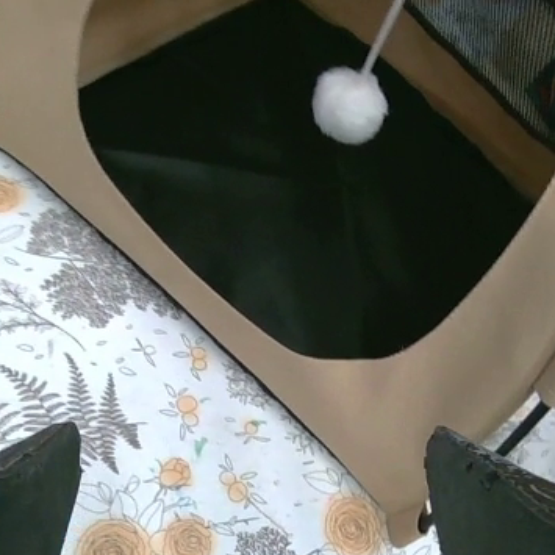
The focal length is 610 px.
If a person carried the white pom-pom to the tent, would they be moving it farther from the camera or closer to the camera? Answer: Farther.
In the image, is the white pom-pom up or down from the tent? Answer: Up.
In the wrist camera image, which vertical direction is the tan fabric seen at (476, 368) from the tent? Reply with down or up. Answer: Down.
When the tan fabric seen at (476, 368) is the comparison point, does the tent sit closer to the camera or farther from it? Answer: Farther.
In the camera view, which horizontal direction from the tan fabric seen at (476, 368) is the gripper in? Answer: Left.
Which way across the photo must the tan fabric seen at (476, 368) be dragged so that it reaches the white pom-pom? Answer right or left. Answer: Left.
Based on the image, should the gripper go left or right to retreat from the tent? Answer: Left.
